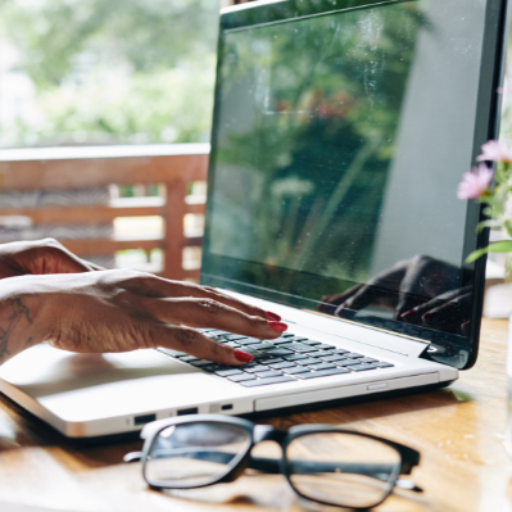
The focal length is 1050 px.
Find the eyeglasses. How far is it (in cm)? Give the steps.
Location: (299, 458)
Edges: (125, 456), (409, 471)
Size in the image = sqrt((409 - 125)^2 + (471 - 456)^2) = 284 px
True size ≈ 14.4 cm
Depth = focal length * true size / size in the image = 1050 * 14.4 / 284 = 53.2 cm
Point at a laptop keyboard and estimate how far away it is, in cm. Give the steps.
Location: (279, 358)
Edges: (161, 350), (389, 363)
Size in the image = sqrt((389 - 161)^2 + (363 - 350)^2) = 228 px
True size ≈ 15.2 cm
Depth = focal length * true size / size in the image = 1050 * 15.2 / 228 = 70.0 cm
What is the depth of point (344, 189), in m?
0.79
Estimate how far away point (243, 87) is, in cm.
93.7
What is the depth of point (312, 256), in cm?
82.5
